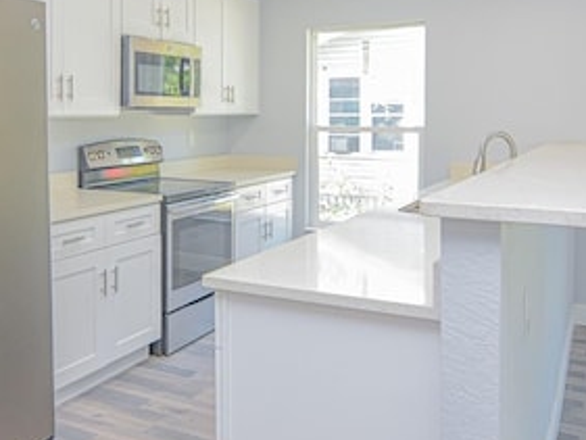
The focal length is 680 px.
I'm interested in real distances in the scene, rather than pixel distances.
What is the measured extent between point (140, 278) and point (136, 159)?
3.19 ft

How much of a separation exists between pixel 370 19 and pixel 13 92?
3.03 meters

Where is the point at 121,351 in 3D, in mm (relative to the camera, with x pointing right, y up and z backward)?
(-850, -636, -3355)

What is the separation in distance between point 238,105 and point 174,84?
0.99 meters

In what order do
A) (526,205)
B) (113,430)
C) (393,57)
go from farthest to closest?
(393,57), (113,430), (526,205)

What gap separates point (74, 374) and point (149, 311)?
60 cm

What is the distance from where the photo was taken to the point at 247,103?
5.02m

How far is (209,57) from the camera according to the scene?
4457 millimetres

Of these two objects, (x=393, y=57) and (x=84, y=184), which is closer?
(x=84, y=184)

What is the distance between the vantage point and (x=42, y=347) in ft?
8.54

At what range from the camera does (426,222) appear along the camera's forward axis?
99.0 inches

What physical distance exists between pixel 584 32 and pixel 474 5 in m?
0.68

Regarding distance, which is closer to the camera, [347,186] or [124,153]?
[124,153]

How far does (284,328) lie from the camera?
5.80ft

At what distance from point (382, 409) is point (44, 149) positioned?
159 centimetres

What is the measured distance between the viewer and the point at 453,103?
459 cm

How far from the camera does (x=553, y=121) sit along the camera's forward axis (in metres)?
4.36

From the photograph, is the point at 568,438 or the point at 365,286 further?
the point at 568,438

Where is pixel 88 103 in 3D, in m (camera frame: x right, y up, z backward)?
(-1.05, 0.60, -3.34)

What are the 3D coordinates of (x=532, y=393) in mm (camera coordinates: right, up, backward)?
(714, -511, -2195)

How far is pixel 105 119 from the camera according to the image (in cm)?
395

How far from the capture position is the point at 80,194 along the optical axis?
3.55m

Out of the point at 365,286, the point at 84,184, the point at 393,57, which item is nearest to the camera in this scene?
the point at 365,286
